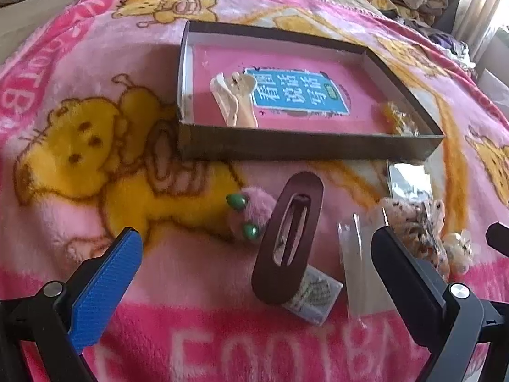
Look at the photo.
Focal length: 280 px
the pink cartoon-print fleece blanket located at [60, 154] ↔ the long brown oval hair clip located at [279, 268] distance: 8 inches
